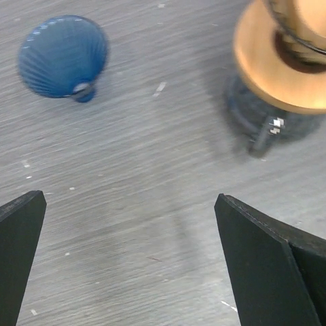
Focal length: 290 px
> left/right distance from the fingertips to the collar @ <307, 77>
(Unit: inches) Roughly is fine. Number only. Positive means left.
-6
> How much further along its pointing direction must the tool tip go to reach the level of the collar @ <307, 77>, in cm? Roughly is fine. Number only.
12
